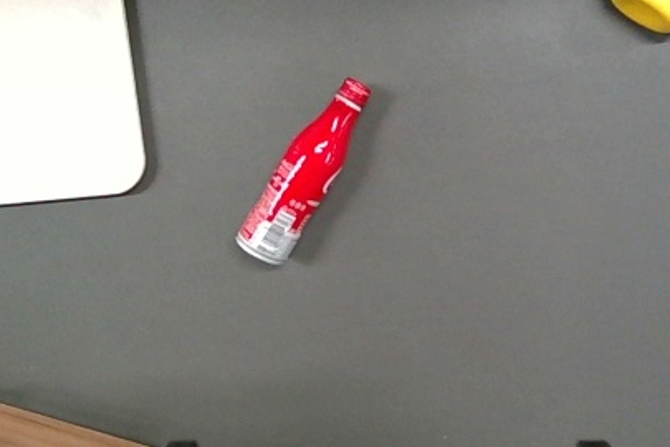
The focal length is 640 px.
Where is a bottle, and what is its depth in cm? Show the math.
Position in the image: (311, 163)
Endpoints: (255, 257), (359, 82)
Apparent size = √((359 − 255)² + (257 − 82)²) = 204 px
Real size ≈ 18.7 cm
Distance = focal length × real size / apparent size = 640 × 18.7 / 204 = 58.7 cm
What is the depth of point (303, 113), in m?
0.623
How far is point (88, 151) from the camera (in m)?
0.635
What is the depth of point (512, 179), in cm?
62.0
